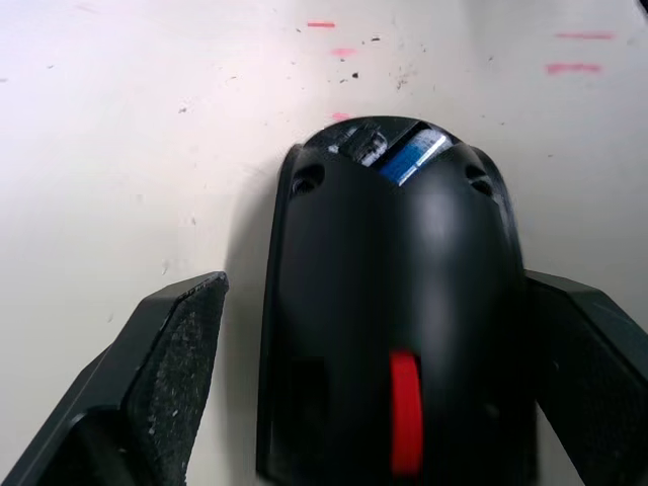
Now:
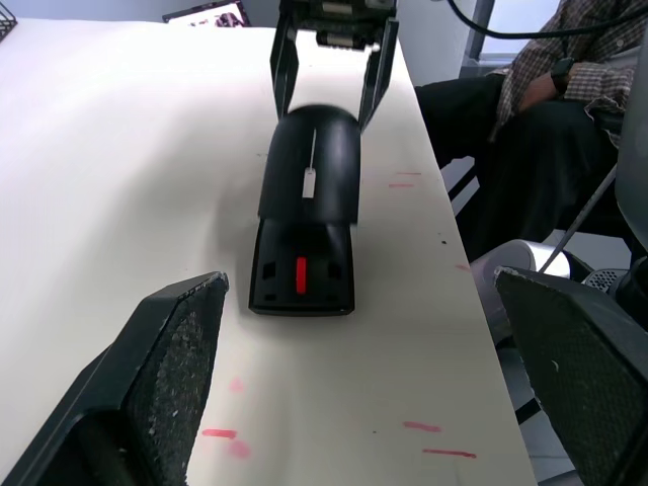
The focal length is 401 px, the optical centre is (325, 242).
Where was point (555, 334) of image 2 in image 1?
on the gripper
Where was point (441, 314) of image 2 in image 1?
out of view
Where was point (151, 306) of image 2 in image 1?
on the gripper
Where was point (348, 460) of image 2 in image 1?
out of view
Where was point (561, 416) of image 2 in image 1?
on the gripper
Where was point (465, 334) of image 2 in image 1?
out of view
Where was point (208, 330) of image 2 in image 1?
on the gripper
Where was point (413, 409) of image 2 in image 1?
out of view
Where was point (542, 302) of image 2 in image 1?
on the gripper
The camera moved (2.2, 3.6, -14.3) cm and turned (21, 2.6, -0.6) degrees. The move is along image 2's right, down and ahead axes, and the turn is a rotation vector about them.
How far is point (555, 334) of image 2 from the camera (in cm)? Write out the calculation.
Same point in image 1: it moves with the camera, so can't triangulate
Estimated depth: about 7.8 cm
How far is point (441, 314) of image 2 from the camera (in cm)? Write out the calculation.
Same point in image 1: out of view, so can't triangulate
Estimated depth: about 22.2 cm
